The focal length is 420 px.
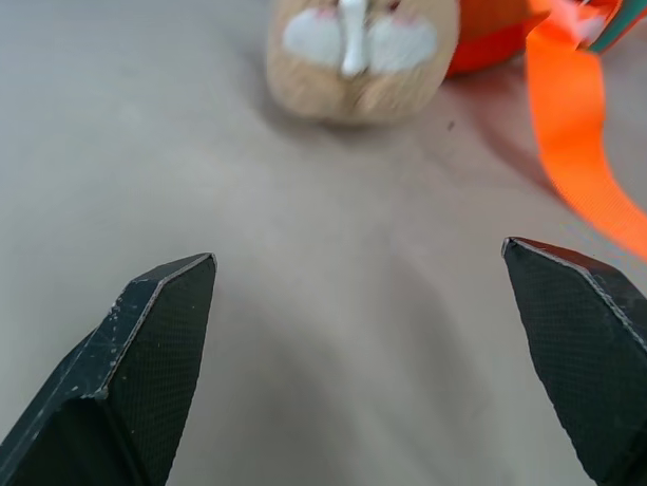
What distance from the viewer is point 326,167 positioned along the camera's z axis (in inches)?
6.98

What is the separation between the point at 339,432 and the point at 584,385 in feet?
0.22

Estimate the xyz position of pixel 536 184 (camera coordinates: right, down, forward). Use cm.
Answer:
(9.7, -2.7, 18.8)

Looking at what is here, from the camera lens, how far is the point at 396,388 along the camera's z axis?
0.13m

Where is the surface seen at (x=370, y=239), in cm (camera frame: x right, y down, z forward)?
(1.8, -0.1, 15.8)

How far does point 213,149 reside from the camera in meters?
0.17

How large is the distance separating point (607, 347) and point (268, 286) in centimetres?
9.8

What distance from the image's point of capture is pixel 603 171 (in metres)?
0.20

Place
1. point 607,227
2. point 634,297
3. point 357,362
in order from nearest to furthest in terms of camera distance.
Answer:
1. point 634,297
2. point 357,362
3. point 607,227

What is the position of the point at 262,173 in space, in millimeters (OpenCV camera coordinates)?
(-25, -28, 171)

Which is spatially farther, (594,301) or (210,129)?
(210,129)

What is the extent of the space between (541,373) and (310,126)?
0.14m

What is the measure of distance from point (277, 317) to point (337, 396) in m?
0.03

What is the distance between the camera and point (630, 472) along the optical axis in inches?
2.43

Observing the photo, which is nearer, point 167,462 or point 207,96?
point 167,462

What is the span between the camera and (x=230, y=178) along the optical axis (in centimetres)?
16.7

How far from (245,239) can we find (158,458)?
0.09 meters

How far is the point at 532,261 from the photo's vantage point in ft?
0.29

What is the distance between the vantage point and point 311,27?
0.499ft

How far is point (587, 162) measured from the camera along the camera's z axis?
19.8cm

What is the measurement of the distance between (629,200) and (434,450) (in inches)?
6.07

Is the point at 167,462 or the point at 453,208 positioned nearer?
the point at 167,462

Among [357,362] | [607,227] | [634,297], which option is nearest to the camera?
[634,297]
